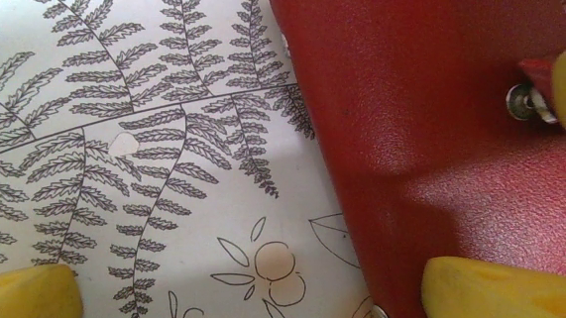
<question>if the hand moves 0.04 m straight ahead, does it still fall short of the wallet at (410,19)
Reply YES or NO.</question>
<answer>NO</answer>
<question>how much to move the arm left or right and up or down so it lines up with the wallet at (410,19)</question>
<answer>0.035 m to the right and 0.056 m up</answer>
